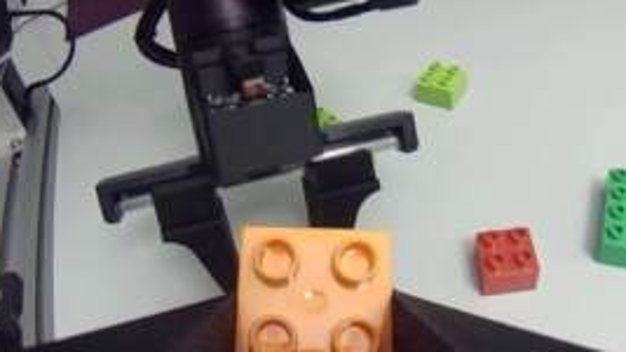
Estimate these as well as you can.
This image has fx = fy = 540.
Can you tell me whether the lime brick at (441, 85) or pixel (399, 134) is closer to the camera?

pixel (399, 134)

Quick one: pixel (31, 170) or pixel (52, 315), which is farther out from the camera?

pixel (31, 170)

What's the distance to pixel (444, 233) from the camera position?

12.6 in

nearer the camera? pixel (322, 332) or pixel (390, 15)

pixel (322, 332)

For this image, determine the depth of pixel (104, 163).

17.4 in

